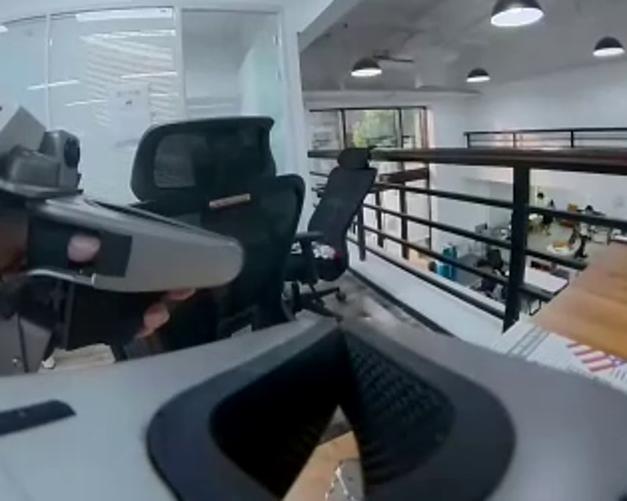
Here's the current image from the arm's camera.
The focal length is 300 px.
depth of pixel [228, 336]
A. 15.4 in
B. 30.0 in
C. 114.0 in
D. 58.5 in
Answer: B. 30.0 in
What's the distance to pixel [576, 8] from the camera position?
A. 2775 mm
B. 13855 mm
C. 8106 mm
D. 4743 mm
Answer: A. 2775 mm
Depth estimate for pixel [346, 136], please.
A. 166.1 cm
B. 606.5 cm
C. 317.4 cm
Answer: B. 606.5 cm
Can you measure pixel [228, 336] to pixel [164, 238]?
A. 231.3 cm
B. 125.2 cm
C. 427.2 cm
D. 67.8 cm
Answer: D. 67.8 cm
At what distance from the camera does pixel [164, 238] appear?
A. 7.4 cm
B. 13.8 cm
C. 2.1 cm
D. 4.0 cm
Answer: B. 13.8 cm
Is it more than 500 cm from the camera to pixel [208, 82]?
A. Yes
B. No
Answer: B. No
